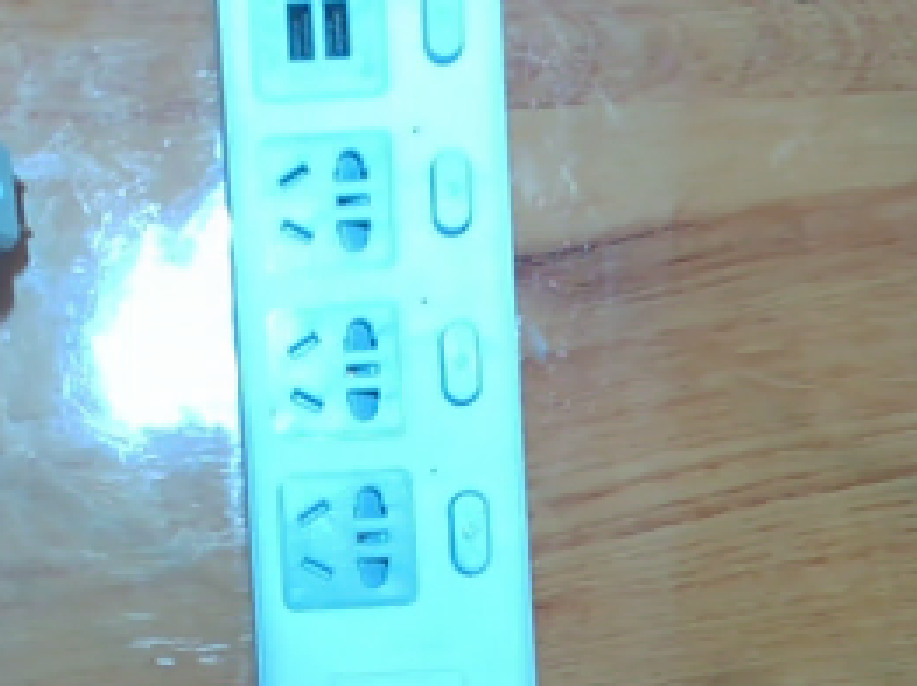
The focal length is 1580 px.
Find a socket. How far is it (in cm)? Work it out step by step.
Location: (351, 509)
Edge pixels: (347, 475), (352, 608)
Size in the image = √((352 − 347)² + (608 − 475)²) = 133 px
Physical size ≈ 3.3 cm
Depth = focal length × physical size / size in the image = 1580 × 3.3 / 133 = 39.2 cm
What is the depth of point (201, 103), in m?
0.42
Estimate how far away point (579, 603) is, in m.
0.43
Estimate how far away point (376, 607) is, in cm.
39.3
